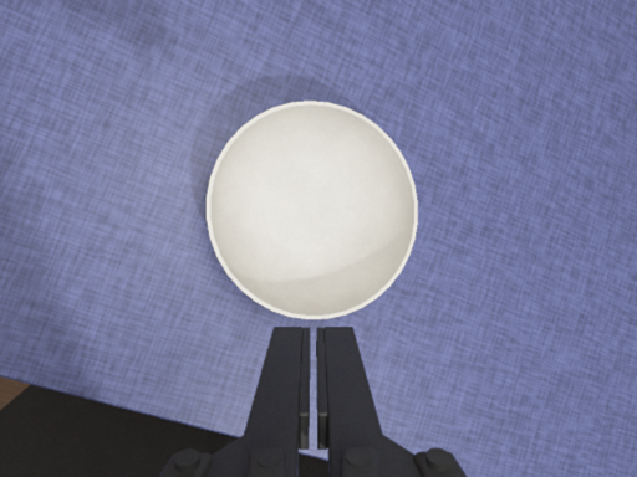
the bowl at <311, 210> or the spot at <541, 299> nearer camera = the bowl at <311, 210>
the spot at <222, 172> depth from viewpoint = 0.374 m
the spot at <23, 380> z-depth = 0.373 m
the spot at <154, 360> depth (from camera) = 0.399 m
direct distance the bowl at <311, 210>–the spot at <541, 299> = 0.277 m
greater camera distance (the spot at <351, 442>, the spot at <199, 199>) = the spot at <199, 199>
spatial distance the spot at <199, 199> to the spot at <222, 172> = 0.050 m
